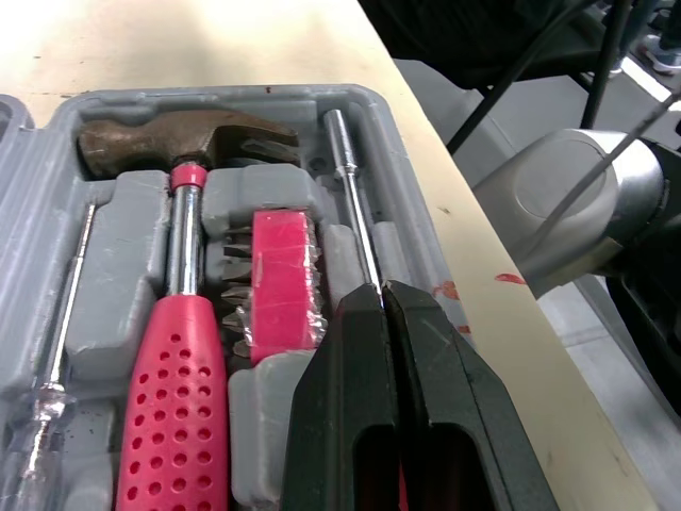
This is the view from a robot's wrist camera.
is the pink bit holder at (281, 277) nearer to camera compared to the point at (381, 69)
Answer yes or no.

Yes

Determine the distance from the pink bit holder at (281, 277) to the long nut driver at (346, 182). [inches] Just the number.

1.8

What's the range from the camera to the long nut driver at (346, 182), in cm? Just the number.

14.0

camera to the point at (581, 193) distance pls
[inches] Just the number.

9.7

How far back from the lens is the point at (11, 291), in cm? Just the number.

10.3

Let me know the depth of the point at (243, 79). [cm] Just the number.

19.4

